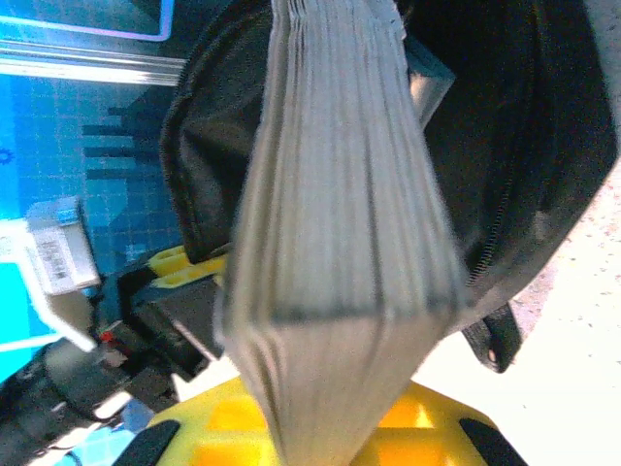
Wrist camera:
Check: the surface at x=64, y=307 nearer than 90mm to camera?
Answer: No.
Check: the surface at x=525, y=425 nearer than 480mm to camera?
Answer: Yes.
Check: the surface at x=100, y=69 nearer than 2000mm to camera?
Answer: Yes.
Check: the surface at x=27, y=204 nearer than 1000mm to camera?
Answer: Yes.
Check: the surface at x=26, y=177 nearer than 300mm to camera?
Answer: No.
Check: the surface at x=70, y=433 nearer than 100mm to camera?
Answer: No.
